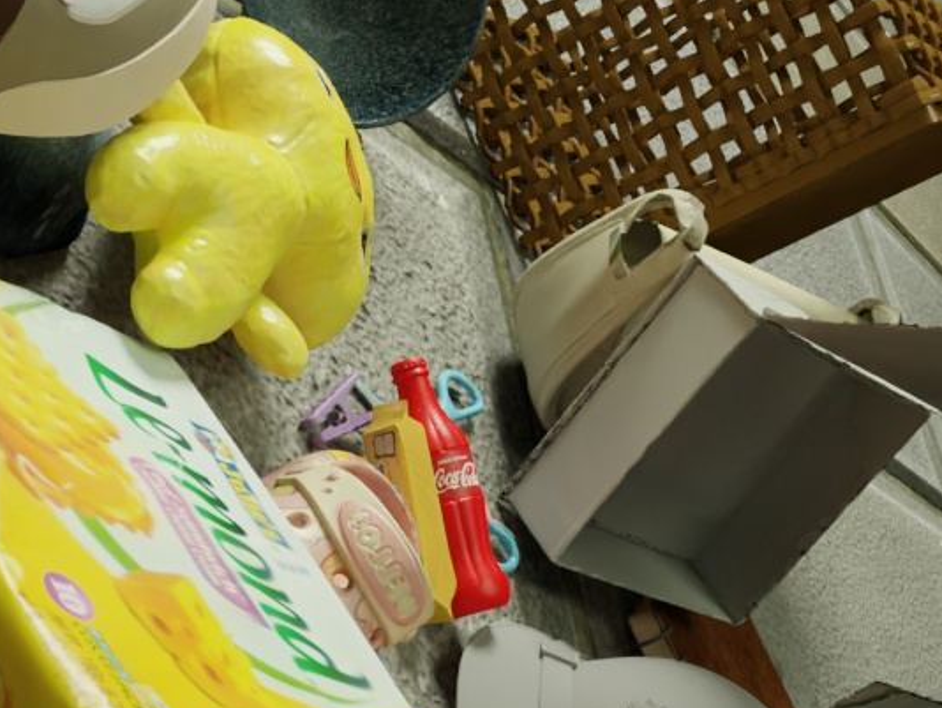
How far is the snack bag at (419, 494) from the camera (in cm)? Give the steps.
Edges: (384, 403), (439, 623)
Real size ≈ 10.0 cm
Apparent size = √((439 - 384)² + (623 - 403)²) = 227 px
Focal length ≈ 1620 px
Distance from the camera = focal length × real size / apparent size = 1620 × 10.0 / 227 = 71.4 cm
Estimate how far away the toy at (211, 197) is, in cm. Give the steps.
Edges: (261, 22), (261, 368)
Real size ≈ 13.3 cm
Apparent size = 368 - 22 = 346 px
Distance from the camera = focal length × real size / apparent size = 1620 × 13.3 / 346 = 62.3 cm
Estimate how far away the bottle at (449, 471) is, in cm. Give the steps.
Edges: (424, 358), (486, 611)
Real size ≈ 11.8 cm
Apparent size = √((486 - 424)² + (611 - 358)²) = 260 px
Distance from the camera = focal length × real size / apparent size = 1620 × 11.8 / 260 = 73.5 cm
